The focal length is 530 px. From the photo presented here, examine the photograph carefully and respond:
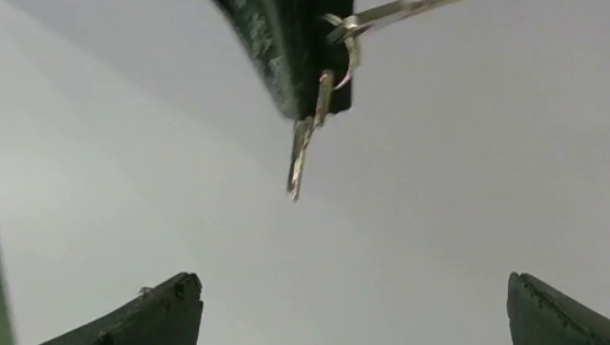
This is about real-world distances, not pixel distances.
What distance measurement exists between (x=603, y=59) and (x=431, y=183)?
264 millimetres

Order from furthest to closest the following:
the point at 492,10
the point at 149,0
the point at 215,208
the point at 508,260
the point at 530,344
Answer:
the point at 149,0 > the point at 215,208 > the point at 492,10 > the point at 508,260 > the point at 530,344

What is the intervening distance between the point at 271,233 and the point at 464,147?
0.926ft

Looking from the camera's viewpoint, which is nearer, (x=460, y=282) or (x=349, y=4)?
(x=349, y=4)

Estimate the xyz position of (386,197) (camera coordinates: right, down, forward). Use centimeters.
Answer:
(10.9, 3.3, 69.6)

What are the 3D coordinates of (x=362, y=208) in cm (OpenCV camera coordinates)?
(7.7, 4.8, 70.3)

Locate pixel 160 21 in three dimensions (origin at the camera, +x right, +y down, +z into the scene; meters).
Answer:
(-0.209, -0.220, 0.823)

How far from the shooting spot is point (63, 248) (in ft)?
2.669

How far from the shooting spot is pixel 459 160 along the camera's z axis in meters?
0.677

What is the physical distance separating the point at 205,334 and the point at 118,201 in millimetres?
234

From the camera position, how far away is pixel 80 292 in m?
0.796

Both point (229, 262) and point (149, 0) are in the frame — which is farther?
point (149, 0)

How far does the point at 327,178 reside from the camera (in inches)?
28.37

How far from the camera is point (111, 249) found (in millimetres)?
792

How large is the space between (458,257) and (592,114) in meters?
0.245

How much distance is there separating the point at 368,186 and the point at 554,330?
0.598m

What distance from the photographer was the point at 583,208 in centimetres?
62.9

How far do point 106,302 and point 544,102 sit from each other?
66.5 centimetres

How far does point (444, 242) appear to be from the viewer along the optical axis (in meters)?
0.668

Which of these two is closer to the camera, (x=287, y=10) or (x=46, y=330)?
(x=287, y=10)

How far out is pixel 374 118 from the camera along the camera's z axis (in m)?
0.714

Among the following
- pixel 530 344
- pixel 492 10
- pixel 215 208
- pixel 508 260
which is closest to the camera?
pixel 530 344

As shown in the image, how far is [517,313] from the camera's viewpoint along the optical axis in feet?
0.440
